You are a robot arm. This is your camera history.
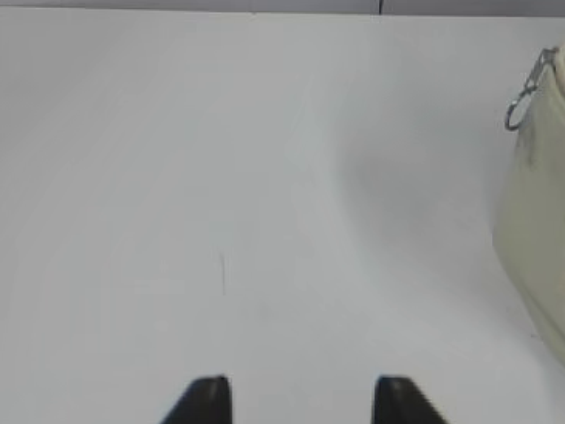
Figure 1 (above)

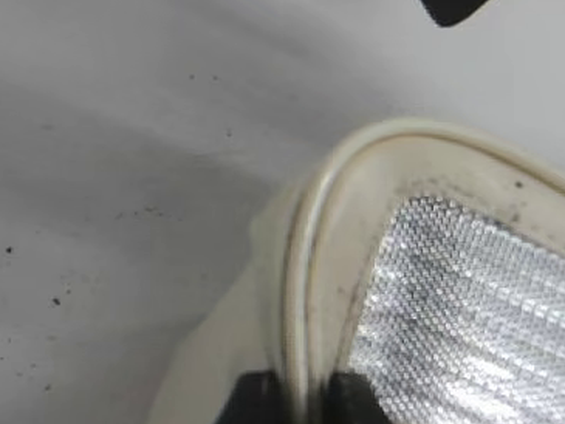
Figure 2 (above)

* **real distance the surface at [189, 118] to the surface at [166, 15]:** 3.1 cm.
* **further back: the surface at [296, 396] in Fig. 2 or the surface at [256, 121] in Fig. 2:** The surface at [256, 121] in Fig. 2.
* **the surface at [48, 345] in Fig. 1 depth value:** 38.2 cm.
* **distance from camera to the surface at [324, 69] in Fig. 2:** 22.7 cm.
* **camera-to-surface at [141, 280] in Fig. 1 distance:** 41.5 cm.
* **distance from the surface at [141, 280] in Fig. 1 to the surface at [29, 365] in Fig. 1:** 7.3 cm.
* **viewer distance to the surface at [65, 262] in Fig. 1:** 42.2 cm.
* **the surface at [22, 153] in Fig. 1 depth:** 48.7 cm.
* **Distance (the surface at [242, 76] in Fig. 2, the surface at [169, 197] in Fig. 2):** 4.2 cm.
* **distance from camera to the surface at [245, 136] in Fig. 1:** 50.9 cm.
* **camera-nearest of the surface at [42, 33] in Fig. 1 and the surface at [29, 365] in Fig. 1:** The surface at [29, 365] in Fig. 1.
